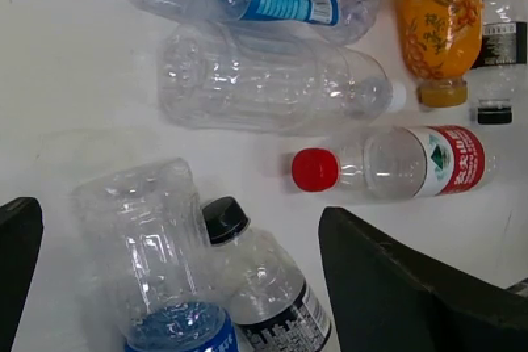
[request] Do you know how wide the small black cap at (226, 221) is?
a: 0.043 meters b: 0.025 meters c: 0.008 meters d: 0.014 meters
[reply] b
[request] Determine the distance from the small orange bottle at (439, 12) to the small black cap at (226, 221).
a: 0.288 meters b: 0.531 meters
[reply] a
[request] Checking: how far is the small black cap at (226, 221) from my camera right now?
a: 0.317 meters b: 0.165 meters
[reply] a
